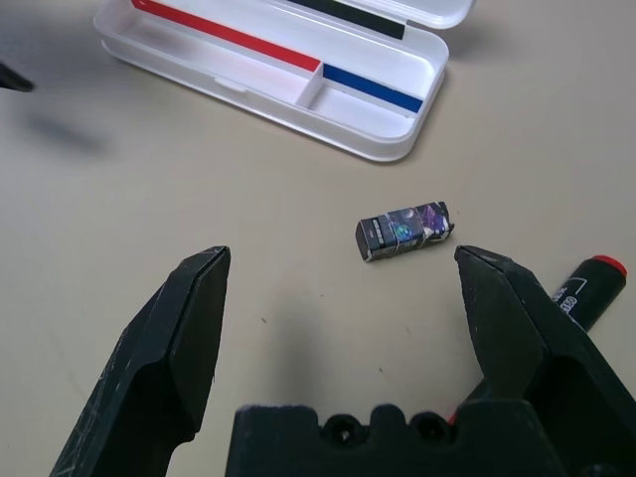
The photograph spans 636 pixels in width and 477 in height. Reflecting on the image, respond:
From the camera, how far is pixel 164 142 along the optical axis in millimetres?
207

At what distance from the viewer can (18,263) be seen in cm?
18.0

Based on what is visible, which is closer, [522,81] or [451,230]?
[451,230]

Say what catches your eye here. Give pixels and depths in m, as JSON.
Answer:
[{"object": "small dark block", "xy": [403, 230], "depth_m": 0.175}, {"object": "red-capped black marker", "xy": [586, 299], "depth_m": 0.166}]

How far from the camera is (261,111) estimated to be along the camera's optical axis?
0.216 m

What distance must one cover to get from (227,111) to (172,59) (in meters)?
0.041

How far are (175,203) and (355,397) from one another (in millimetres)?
121

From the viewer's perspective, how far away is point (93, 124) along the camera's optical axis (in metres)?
0.210

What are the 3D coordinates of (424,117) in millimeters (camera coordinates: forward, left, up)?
(215, -63, 66)

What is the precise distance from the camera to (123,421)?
0.063 m

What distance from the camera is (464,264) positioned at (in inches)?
4.52

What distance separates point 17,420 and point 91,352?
0.115 feet

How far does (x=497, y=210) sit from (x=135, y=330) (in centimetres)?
17.6

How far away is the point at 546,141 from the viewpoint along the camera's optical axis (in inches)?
8.31

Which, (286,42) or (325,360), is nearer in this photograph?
(325,360)

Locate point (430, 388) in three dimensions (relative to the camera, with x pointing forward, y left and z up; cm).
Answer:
(15.9, -4.9, -6.1)

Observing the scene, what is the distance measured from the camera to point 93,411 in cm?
6.2

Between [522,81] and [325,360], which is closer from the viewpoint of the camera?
[325,360]
